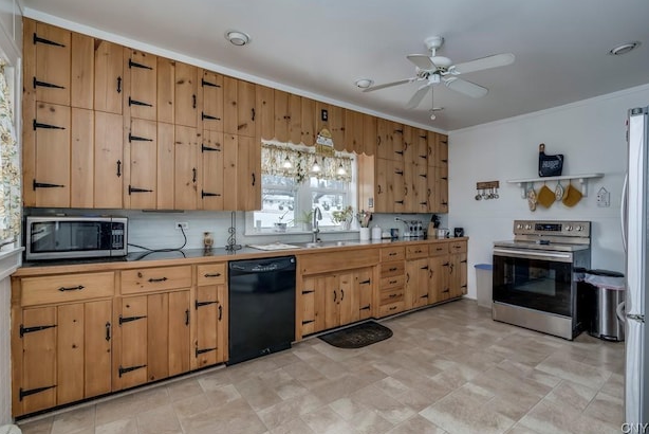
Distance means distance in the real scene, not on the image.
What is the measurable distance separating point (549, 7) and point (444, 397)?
2.77 m

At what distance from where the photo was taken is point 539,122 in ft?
14.0

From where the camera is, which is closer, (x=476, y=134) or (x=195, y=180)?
(x=195, y=180)

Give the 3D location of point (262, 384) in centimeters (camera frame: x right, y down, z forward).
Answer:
(-47, 129, 249)

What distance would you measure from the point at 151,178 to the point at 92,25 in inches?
46.1

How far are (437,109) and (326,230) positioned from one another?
2098mm

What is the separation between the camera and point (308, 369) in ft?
8.94

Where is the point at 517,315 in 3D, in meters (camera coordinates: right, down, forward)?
(2.26, 1.16, 3.78)

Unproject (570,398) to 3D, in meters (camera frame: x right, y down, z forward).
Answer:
(1.75, 1.29, 2.30)

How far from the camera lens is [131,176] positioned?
2571mm

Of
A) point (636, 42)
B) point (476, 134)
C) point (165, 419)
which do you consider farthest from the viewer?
point (476, 134)

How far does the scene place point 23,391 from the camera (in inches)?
79.6

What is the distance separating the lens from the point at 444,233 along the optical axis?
197 inches

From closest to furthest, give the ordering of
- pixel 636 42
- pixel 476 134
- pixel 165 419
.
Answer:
pixel 165 419 → pixel 636 42 → pixel 476 134

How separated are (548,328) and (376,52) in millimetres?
3388

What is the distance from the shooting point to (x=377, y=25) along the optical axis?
2.38 metres

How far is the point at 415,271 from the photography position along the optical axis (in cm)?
428

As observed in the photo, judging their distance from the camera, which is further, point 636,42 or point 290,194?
point 290,194

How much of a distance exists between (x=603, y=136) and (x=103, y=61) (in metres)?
5.09

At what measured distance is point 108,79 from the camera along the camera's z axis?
2.47 metres

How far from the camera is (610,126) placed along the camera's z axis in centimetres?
368

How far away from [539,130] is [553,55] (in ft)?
5.62

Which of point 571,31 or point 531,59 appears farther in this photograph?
point 531,59
